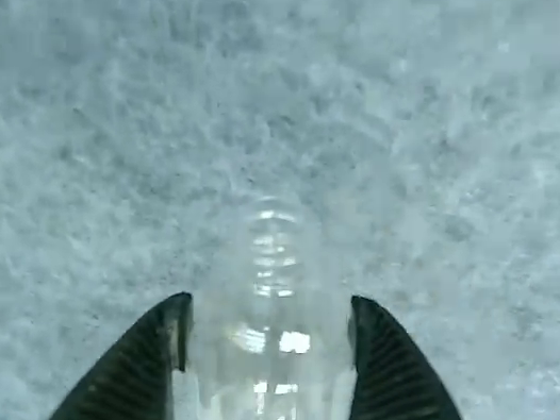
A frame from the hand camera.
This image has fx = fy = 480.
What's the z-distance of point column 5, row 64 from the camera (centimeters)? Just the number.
12.1

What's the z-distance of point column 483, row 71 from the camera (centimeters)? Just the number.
10.5

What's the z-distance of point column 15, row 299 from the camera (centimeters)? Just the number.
16.5

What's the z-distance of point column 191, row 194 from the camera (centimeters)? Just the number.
13.2

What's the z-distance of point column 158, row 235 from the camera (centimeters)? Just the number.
14.2

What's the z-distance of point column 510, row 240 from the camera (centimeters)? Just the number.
12.7

